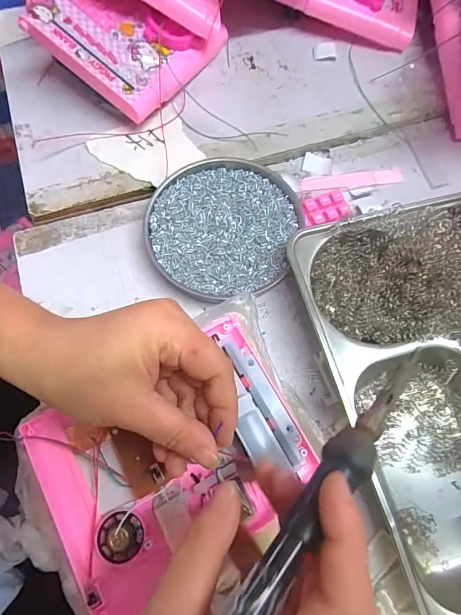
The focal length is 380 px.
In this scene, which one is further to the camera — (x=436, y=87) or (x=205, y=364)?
(x=436, y=87)

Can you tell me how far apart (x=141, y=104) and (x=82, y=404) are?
0.921 feet

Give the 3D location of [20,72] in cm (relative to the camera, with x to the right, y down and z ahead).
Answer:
(-22.6, -25.4, 40.9)

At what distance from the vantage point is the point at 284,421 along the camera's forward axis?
0.252 meters

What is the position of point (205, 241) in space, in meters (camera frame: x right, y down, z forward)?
(-0.022, -0.060, 0.341)

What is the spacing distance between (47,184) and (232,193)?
0.172 m

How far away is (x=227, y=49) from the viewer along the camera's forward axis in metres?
0.418

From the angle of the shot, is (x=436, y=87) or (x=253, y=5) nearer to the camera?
(x=436, y=87)

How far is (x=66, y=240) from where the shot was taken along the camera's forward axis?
35.0 centimetres

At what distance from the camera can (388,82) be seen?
0.401 meters

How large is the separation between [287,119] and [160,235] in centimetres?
18.7

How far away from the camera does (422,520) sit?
0.884 ft

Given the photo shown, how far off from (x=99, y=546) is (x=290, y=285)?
236mm

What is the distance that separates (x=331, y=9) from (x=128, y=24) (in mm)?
214

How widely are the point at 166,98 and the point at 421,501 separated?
41.7 centimetres

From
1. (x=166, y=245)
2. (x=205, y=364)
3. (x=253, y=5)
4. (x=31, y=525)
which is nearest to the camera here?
(x=205, y=364)

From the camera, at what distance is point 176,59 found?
37.4 centimetres

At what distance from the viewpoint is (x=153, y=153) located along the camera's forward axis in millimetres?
368

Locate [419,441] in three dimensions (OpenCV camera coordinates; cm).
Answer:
(14.6, 10.3, 29.1)

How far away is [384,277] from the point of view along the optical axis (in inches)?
11.39

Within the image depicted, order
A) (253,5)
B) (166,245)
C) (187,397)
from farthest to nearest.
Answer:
(253,5)
(166,245)
(187,397)

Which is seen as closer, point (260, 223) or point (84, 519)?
point (84, 519)

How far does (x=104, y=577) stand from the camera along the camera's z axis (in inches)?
8.95
